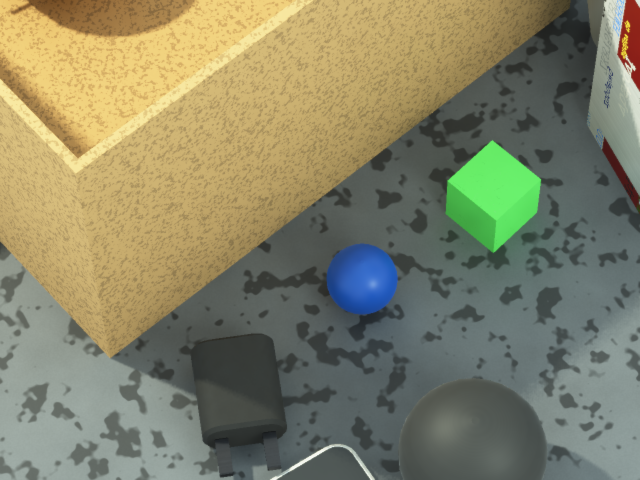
Can you tell how far the plug located at 239,396 is from the camera?
1: 0.62 metres
2: 1.18 metres
3: 2.26 metres
2: 1.18 metres
Can you tell how far the ball located at 362,279 is from the camera?
1: 2.55 metres
2: 1.20 metres
2: 1.20 metres
Can you tell how far the block located at 492,196 is from the camera?
1: 2.55 metres
2: 1.22 metres
2: 1.22 metres
Can you tell how far the spot at pixel 63,17 is from the camera?
1: 1.31 metres
2: 0.70 metres
3: 2.44 metres
1: 1.31 metres
